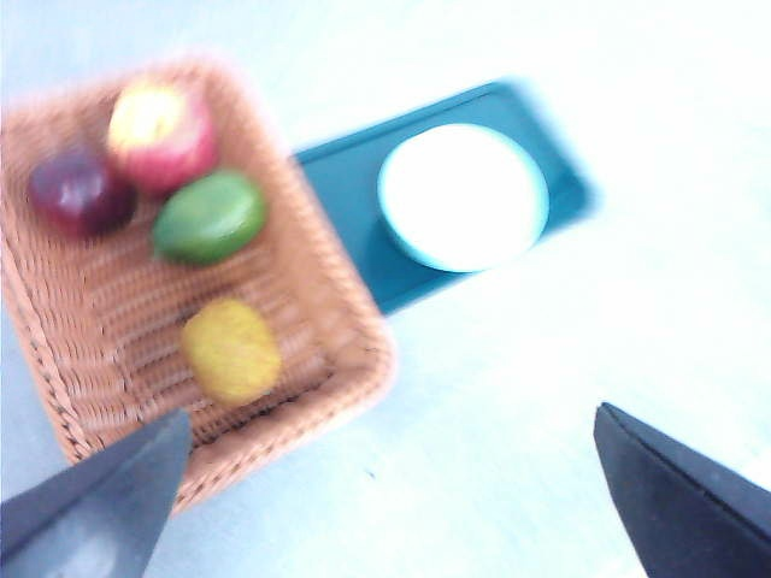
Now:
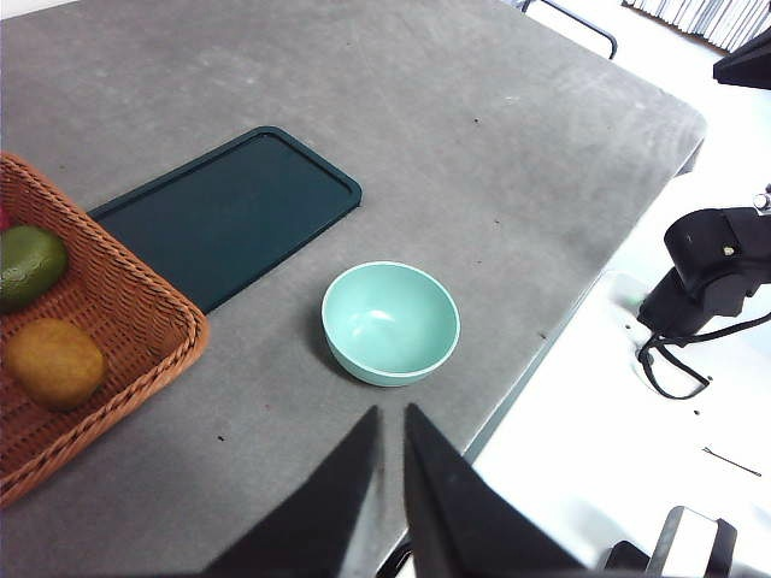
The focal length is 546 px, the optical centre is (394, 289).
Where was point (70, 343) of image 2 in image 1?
[252, 342]
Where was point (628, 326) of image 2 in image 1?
out of view
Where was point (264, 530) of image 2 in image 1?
on the gripper
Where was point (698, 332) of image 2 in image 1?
out of view
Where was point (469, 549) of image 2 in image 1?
on the gripper
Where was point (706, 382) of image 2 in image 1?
out of view
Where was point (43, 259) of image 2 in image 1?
[242, 223]
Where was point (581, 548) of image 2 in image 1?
out of view
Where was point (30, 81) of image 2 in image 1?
out of view
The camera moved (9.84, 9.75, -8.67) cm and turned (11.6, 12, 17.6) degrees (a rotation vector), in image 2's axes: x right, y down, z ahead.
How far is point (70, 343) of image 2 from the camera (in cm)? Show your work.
Match in image 1: (252, 342)
Lens distortion: small
Without the rotation = (252, 342) rotated by (-11.6, -12, -17.6) degrees = (156, 531)
Disparity in y = 531 − 343 = 188 px
Pixels from centre = 531 − 289 = 242 px
Depth = (focal length × move down − pixels from centre × move ahead) ÷ disparity = (546 × 9.75 − 242 × (-8.67)) ÷ 188 = (5323.5 − (-2098.14)) ÷ 188 = 7421.64 ÷ 188 = 39.5 cm
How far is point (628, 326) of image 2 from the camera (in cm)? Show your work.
Match in image 1: out of view, so can't triangulate
Depth ≈ 58.3 cm
